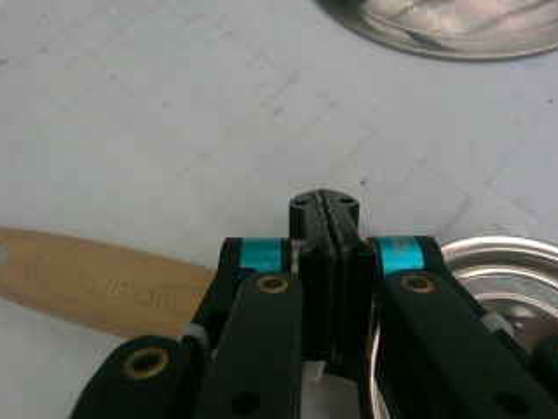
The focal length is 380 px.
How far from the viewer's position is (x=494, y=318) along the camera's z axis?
0.06m

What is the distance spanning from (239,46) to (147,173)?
67 mm

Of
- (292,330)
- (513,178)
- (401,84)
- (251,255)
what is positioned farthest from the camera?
(401,84)

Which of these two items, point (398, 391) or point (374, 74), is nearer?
point (398, 391)

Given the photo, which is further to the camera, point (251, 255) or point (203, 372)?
point (251, 255)

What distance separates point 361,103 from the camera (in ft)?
0.46

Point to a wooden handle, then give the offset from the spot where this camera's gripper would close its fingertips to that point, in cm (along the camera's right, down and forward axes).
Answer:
(75, 280), offset (-6.6, 1.3, -0.7)

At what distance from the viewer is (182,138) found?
13.9 centimetres

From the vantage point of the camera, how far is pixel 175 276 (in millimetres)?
97

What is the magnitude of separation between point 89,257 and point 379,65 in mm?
123

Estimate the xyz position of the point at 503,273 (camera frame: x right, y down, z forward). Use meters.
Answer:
(0.055, 0.016, 0.093)

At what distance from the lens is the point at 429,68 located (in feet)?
0.47

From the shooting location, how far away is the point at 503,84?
139 mm

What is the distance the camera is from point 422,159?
12.8 centimetres

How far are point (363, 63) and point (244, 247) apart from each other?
3.94 inches

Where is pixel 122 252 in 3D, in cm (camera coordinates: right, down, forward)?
(-4.5, 1.2, 11.0)

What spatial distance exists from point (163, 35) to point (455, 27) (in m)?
0.12

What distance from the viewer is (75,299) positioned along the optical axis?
10.4 centimetres
